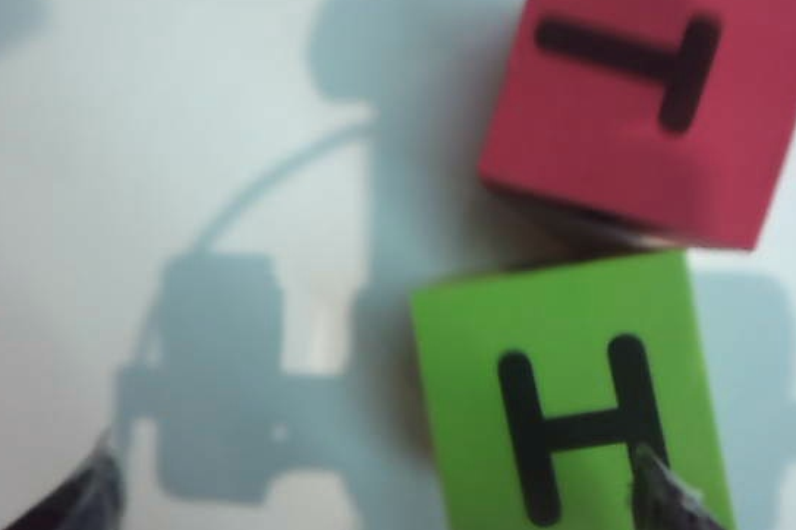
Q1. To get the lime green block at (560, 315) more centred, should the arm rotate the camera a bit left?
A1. no

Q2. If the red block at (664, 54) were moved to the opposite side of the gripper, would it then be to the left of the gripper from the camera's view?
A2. yes

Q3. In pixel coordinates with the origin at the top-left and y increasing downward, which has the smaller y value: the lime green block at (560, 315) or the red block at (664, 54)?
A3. the red block

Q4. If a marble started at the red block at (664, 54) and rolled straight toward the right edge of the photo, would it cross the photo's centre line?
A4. no

